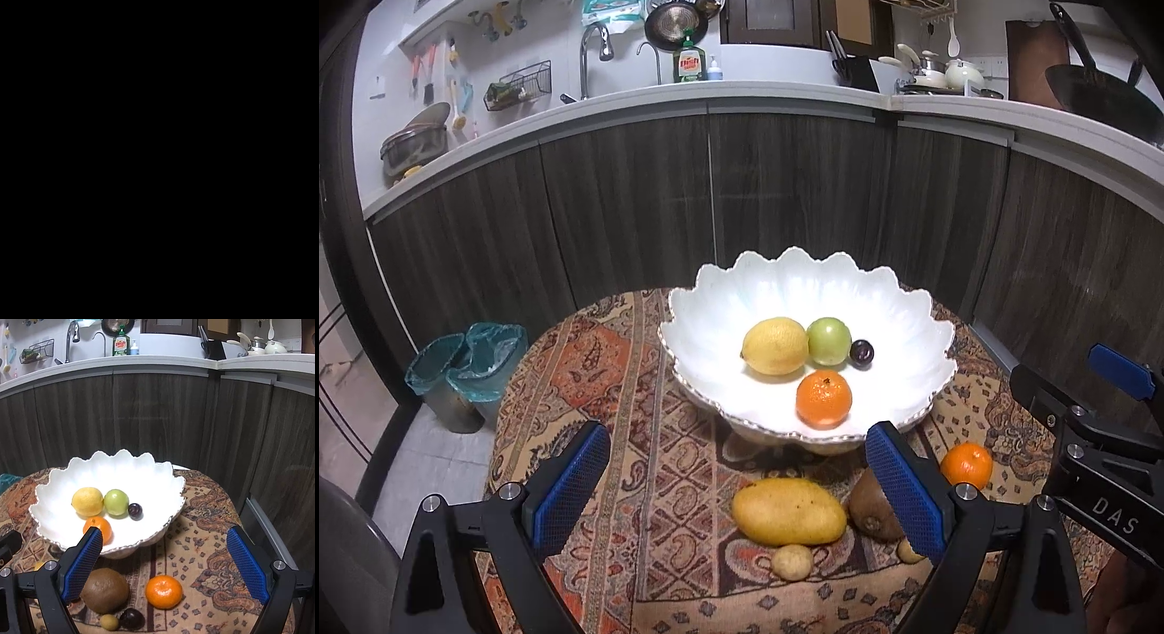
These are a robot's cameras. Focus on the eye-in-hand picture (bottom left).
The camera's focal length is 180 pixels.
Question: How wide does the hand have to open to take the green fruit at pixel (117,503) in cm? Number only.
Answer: 4.6

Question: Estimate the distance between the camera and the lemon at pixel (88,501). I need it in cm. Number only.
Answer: 28.6

